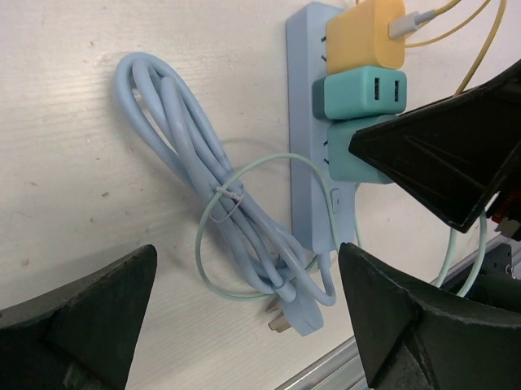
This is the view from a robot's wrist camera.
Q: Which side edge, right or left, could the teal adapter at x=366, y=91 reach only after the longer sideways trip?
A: left
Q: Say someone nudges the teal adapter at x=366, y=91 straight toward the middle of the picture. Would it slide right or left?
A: left
